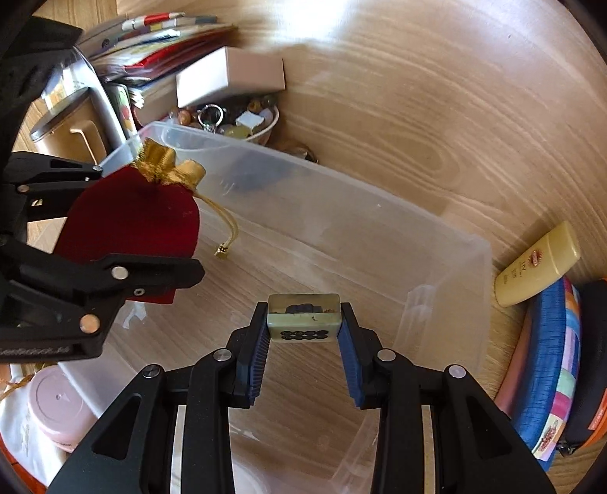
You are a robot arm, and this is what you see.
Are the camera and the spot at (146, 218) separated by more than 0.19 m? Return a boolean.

False

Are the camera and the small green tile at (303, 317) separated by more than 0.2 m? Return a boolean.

False

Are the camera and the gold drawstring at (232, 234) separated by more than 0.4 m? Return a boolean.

False

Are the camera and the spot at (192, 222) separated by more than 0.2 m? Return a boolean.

False

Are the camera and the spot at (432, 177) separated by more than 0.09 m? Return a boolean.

True

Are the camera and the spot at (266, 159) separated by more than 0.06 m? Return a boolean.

True

